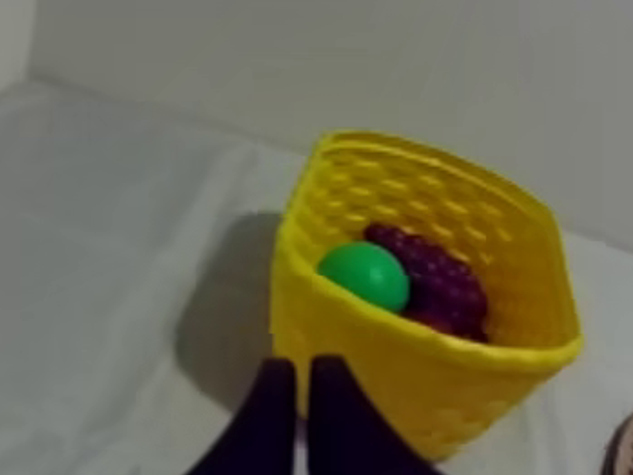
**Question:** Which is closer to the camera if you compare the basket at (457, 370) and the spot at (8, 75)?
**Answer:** The basket at (457, 370).

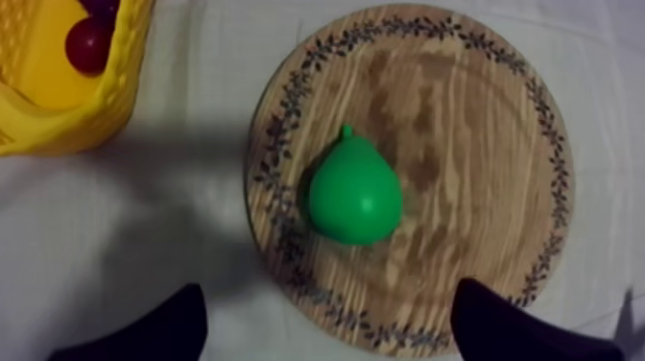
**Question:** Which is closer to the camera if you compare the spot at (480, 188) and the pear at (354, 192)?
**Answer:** The pear at (354, 192).

